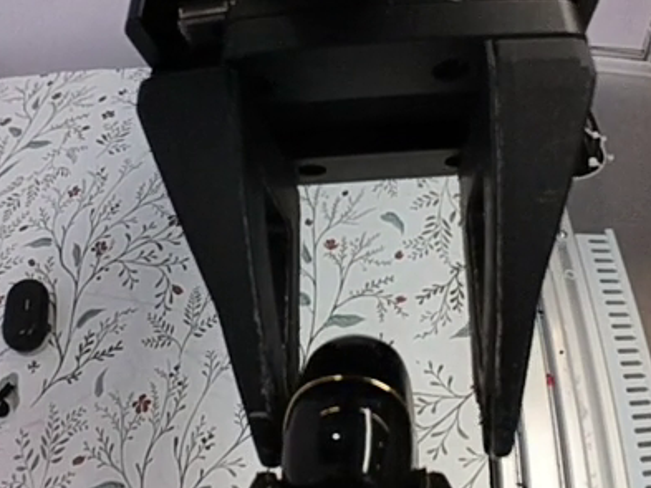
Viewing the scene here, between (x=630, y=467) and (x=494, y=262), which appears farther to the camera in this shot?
(x=630, y=467)

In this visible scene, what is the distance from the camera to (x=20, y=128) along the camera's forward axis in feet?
1.991

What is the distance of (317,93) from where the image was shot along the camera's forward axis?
0.114 meters

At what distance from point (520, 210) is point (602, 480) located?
31.3 centimetres

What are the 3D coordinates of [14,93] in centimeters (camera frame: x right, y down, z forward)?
(-42.1, -19.6, 66.5)

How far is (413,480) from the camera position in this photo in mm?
87

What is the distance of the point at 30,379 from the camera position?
0.392m

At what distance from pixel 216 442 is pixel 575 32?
0.339 meters

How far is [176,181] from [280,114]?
0.038m

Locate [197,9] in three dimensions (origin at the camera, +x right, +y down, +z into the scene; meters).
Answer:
(-0.028, -0.050, 0.111)

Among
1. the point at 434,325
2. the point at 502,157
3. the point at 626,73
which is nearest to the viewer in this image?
the point at 502,157

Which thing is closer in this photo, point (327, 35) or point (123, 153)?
point (327, 35)

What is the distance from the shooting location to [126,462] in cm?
35.1

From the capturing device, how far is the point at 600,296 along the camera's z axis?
41.7cm

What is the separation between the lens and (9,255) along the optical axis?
0.476 meters

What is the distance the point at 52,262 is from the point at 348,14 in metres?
0.450

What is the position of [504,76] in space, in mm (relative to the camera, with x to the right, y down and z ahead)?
(32, -30, 94)

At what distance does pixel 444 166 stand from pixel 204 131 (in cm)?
7.2

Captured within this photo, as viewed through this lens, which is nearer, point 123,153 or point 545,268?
point 545,268

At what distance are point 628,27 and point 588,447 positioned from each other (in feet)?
1.841

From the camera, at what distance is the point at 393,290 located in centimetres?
43.5

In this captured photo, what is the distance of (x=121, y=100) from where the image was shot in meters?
0.630

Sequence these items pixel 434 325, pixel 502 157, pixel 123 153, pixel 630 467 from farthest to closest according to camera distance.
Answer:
pixel 123 153 → pixel 434 325 → pixel 630 467 → pixel 502 157
